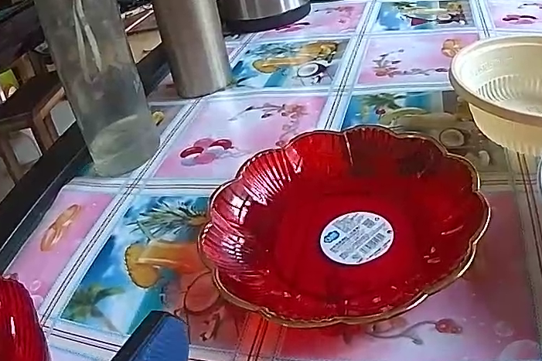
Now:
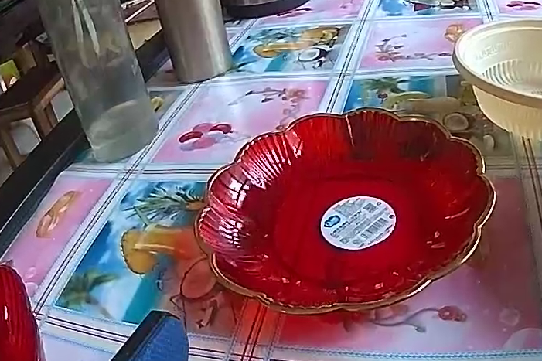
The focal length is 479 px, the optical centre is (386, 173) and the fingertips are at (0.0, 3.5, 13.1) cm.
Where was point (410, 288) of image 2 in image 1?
[408, 302]
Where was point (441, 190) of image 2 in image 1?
[438, 206]
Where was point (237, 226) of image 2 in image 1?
[239, 241]
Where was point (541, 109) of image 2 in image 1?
[535, 125]
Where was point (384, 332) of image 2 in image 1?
[383, 344]
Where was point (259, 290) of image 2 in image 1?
[261, 304]
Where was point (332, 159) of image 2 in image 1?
[331, 176]
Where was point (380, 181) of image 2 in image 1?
[377, 197]
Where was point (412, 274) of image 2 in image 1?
[409, 288]
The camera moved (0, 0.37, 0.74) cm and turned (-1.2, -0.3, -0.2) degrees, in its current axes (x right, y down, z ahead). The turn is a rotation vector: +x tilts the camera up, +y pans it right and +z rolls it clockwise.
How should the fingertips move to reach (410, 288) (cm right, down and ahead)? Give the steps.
In image 1: (408, 302)
Lens distortion: small
With the camera's turn undone = (408, 302) rotated by (1.2, 0.3, 0.2) degrees = (410, 291)
Parallax in y = 291 - 288 = 3 px, too small to triangulate
Estimated depth ≈ 20.3 cm
Right of the camera ≈ 1.1 cm
Down from the camera ≈ 5.0 cm
From the fingertips = (right, down, depth) - fingertips = (1.1, 5.0, 20.3) - (0.0, 3.5, 13.1) = (1.1, 1.5, 7.2) cm
Would the fingertips close on that exact spot? no
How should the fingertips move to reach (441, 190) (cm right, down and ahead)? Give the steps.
In image 1: (438, 206)
Lens distortion: small
With the camera's turn undone = (438, 206) rotated by (1.2, 0.3, 0.2) degrees = (440, 196)
Parallax in y = 196 - 190 = 6 px, too small to triangulate
Estimated depth ≈ 27.9 cm
Right of the camera = (x - centre x) · depth / focal length = (441 - 386) · 27.9 / 479 = 3.2 cm
Down from the camera = (y - centre y) · depth / focal length = (190 - 173) · 27.9 / 479 = 1.0 cm
From the fingertips = (right, down, depth) - fingertips = (3.2, 1.0, 27.9) - (0.0, 3.5, 13.1) = (3.2, -2.5, 14.8) cm
Would the fingertips close on that exact spot? no
